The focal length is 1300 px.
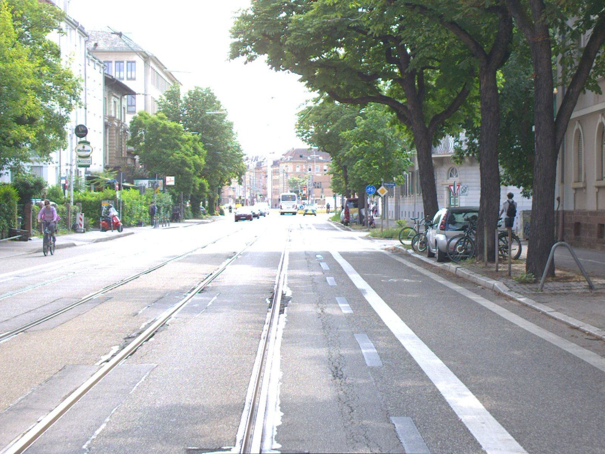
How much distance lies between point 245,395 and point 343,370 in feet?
5.80

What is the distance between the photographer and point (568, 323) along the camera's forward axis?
17.4m

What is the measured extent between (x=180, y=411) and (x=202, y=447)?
139 centimetres

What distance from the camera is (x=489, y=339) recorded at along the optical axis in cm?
1489

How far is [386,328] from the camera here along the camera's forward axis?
15829 mm

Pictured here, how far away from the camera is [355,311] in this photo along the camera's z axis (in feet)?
59.7

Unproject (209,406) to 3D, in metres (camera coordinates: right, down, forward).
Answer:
(-0.69, 1.32, 9.64)

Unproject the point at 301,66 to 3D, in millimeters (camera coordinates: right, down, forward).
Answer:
(-23, -5286, 42955)

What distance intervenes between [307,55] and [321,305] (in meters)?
24.7

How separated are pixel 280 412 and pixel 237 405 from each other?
0.39 meters

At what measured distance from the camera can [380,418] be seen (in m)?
9.35

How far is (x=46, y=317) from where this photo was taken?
679 inches

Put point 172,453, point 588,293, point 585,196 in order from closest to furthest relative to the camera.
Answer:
1. point 172,453
2. point 588,293
3. point 585,196

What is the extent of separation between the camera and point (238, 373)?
11601mm

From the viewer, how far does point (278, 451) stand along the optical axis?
8.07m

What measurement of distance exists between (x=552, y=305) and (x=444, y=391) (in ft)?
30.9

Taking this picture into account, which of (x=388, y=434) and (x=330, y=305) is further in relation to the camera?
(x=330, y=305)

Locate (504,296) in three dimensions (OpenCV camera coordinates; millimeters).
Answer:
(3386, 1149, 21745)

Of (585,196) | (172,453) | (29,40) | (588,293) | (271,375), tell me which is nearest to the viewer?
(172,453)

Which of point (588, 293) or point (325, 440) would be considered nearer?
point (325, 440)

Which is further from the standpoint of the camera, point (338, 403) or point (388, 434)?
point (338, 403)

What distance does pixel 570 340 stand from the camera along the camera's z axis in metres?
15.0

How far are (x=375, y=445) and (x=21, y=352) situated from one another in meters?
5.91
